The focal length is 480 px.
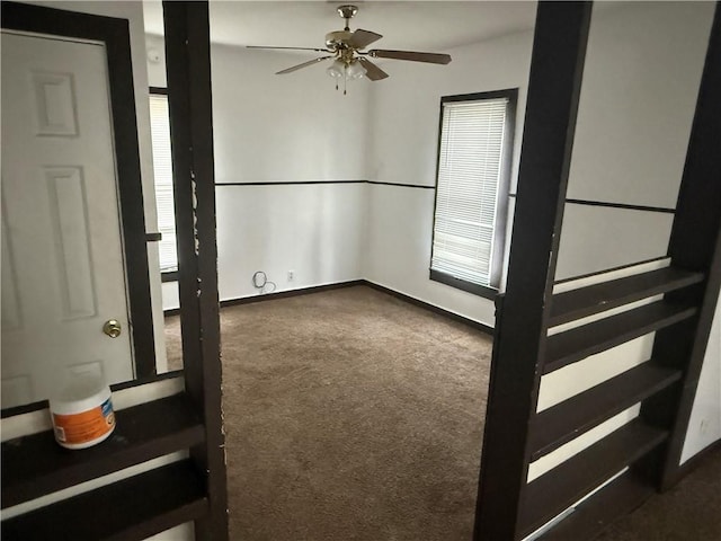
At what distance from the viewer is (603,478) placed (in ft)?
6.10

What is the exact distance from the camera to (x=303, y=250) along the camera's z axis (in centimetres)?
516

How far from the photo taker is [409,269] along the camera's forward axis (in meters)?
5.02

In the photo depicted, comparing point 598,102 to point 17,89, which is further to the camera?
point 598,102

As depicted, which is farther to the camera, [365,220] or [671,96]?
[365,220]

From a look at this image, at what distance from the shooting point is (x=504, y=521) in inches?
62.3

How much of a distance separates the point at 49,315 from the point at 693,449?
118 inches

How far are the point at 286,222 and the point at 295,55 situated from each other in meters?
1.61

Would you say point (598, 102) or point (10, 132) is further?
point (598, 102)

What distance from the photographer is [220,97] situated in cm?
434

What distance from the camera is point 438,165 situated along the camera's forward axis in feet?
14.6

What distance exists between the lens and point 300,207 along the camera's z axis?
16.5 feet

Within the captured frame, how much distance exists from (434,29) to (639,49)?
1.37 meters

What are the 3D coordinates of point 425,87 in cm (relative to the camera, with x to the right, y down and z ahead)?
(61, -172, 449)

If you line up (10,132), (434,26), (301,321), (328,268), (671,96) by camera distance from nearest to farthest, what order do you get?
(10,132)
(671,96)
(434,26)
(301,321)
(328,268)

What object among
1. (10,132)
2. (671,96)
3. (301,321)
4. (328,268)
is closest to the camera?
(10,132)

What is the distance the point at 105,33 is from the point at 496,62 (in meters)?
3.05

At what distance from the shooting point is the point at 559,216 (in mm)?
1258

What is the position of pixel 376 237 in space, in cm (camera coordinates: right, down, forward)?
(19, -38, 541)

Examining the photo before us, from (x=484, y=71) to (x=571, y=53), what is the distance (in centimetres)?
303

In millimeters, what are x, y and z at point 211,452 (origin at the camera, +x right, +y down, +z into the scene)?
(-335, 408, 1069)

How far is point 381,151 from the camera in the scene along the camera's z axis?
5141 millimetres

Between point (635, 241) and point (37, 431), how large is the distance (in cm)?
323
